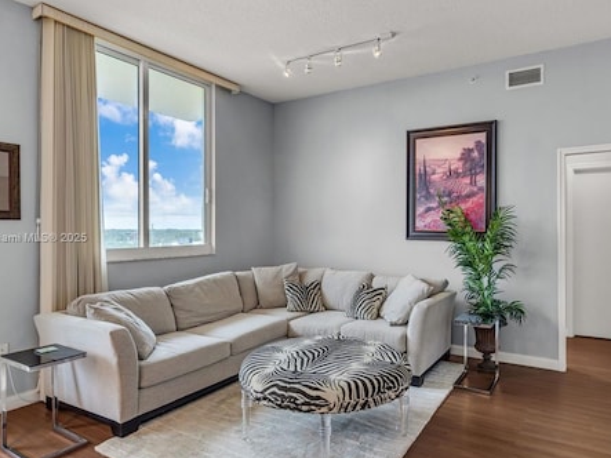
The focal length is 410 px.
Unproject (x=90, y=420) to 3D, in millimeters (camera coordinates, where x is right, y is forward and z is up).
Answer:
(-1447, 2971, -1306)

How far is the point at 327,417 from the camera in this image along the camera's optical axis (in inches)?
87.1

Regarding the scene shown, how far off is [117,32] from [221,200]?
6.06 ft

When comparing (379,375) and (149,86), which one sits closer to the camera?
(379,375)

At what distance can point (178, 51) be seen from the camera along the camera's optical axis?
3999 mm

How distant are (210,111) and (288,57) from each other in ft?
3.88

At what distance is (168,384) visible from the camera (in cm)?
295

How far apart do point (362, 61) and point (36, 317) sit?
3.46 meters

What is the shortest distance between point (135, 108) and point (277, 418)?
305cm

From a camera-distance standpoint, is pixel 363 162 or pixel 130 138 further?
pixel 363 162

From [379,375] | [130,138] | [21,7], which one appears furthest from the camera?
[130,138]

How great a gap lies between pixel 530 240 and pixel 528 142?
931mm

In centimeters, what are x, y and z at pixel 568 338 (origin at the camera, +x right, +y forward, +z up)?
(318, 461, -132)

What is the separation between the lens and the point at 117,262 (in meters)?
3.82

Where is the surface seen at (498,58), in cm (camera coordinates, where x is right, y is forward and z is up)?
(187, 384, 165)

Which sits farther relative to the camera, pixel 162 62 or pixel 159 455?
pixel 162 62

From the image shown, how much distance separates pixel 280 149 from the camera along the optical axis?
215 inches

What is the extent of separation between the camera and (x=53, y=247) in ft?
10.8

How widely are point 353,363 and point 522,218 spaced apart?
232 centimetres

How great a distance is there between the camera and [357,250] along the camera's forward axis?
4.79 m

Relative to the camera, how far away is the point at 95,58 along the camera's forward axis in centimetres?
367

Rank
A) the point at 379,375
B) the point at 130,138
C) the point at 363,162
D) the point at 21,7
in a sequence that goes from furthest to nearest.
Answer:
the point at 363,162, the point at 130,138, the point at 21,7, the point at 379,375

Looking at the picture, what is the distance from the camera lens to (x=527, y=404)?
2.88 metres
